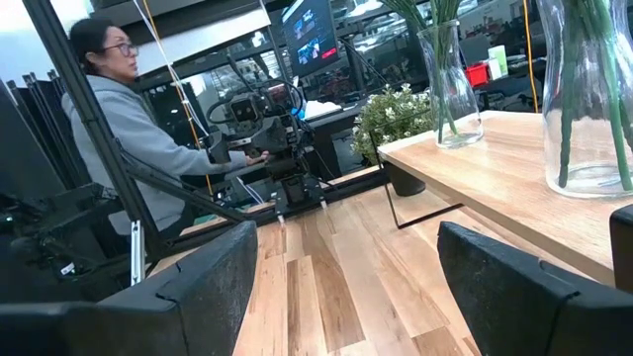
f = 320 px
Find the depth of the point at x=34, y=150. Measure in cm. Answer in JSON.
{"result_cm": 204.7}

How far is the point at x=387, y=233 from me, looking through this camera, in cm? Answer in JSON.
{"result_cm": 54.9}

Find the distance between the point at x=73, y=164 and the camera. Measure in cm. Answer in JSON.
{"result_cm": 229.8}

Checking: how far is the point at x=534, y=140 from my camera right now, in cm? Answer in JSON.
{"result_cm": 32.6}

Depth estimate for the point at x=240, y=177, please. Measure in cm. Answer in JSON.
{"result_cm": 119.4}

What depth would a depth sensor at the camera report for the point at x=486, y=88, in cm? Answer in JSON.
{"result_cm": 233.3}

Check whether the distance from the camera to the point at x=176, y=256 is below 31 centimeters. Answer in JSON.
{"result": false}

